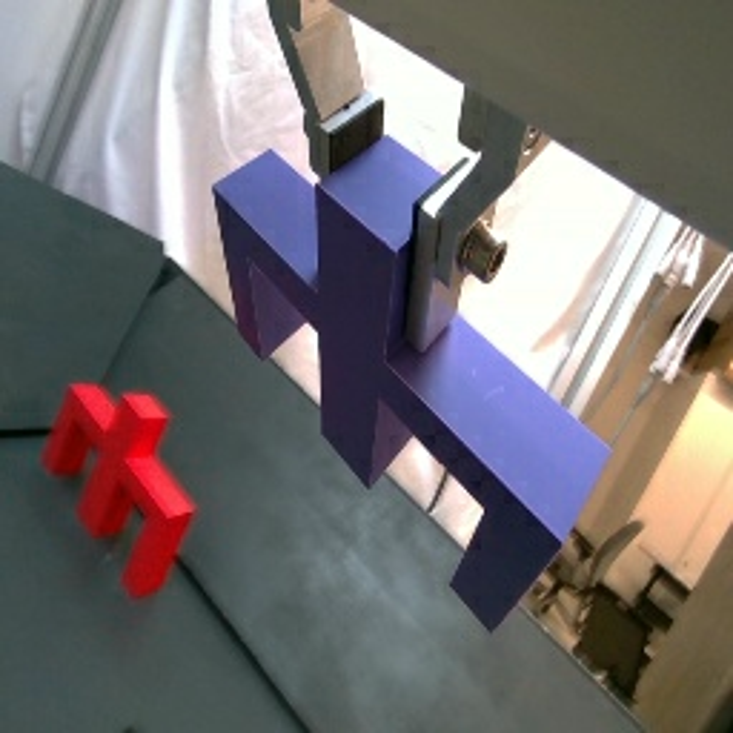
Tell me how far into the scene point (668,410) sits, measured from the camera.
Close to 4.025 m.
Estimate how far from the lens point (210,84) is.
The depth is 0.629 m.
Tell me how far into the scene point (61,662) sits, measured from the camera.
Roughly 0.309 m.
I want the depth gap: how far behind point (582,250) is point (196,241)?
My estimate is 0.174 m.
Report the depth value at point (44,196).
I'd say 0.478 m.
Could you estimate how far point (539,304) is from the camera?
Roughly 0.497 m from the viewpoint.
